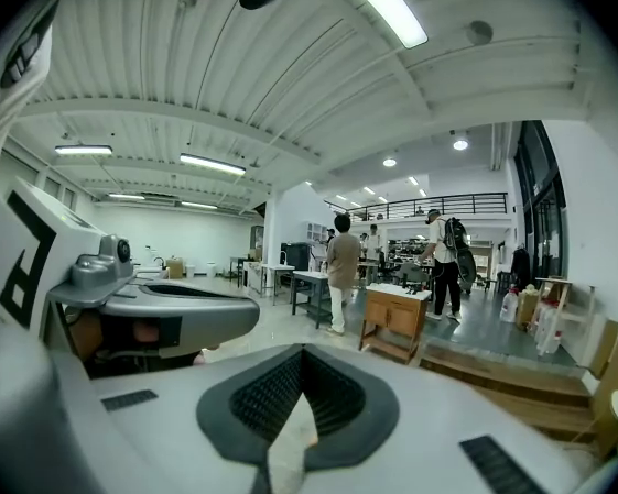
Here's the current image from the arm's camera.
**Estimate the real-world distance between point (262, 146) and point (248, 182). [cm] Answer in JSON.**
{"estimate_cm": 154.1}

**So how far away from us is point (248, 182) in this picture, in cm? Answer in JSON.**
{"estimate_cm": 398.7}

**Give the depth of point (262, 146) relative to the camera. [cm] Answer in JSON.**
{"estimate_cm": 263.4}

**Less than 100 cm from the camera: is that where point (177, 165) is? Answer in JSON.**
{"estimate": false}

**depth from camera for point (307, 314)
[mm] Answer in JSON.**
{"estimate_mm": 2868}

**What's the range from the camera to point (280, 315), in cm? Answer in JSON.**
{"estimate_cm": 275.7}

